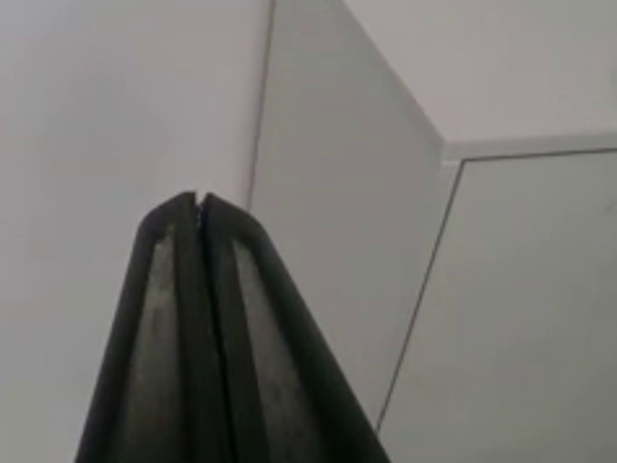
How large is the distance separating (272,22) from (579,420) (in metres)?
0.34

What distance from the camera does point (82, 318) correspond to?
785 millimetres

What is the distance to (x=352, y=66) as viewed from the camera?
482 millimetres

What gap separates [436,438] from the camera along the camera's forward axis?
51.9cm

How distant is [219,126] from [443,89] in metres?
0.31

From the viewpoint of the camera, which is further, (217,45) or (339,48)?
(217,45)

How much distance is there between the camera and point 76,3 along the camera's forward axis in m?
0.59

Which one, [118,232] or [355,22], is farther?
[118,232]

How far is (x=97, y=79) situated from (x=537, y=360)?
0.37 metres

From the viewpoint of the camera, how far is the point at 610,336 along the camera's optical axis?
0.49m

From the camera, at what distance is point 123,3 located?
1.978 feet

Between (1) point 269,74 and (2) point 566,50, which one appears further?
(1) point 269,74

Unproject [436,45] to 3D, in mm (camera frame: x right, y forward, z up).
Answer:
(61, 451, 93)

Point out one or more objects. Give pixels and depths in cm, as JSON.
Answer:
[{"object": "white cabinet", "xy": [550, 16], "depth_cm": 48.8}]

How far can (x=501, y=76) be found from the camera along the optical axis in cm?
42.9

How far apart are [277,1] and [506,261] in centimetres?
28.5

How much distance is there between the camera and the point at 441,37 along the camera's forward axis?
18.08 inches

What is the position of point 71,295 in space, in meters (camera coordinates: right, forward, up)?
(-0.220, 0.765, -0.059)
